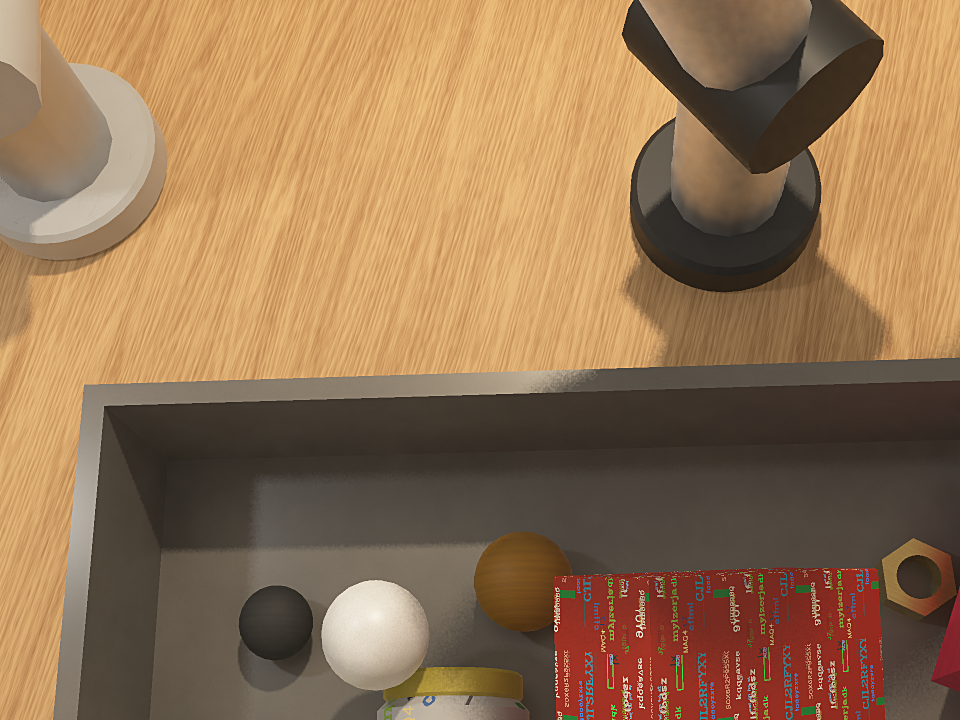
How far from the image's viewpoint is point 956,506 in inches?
32.43

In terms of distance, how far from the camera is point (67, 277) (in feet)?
3.04

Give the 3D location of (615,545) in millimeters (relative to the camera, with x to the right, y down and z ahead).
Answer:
(81, 110, 834)

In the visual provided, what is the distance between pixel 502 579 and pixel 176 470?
229mm

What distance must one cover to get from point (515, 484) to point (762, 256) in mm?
204

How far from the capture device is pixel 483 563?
31.18 inches

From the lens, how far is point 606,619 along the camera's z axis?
23.65 inches

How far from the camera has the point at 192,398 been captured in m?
0.76

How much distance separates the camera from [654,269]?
0.89 metres

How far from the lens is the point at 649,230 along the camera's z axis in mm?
864

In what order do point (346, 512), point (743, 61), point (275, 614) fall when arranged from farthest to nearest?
point (346, 512)
point (275, 614)
point (743, 61)

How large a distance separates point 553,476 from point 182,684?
0.25m

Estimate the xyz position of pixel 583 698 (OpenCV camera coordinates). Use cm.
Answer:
(4.5, 14.7, 60.9)

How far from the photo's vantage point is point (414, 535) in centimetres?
84.6

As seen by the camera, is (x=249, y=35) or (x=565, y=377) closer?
(x=565, y=377)

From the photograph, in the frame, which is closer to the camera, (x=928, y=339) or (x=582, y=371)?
(x=582, y=371)

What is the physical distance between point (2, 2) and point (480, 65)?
13.03 inches
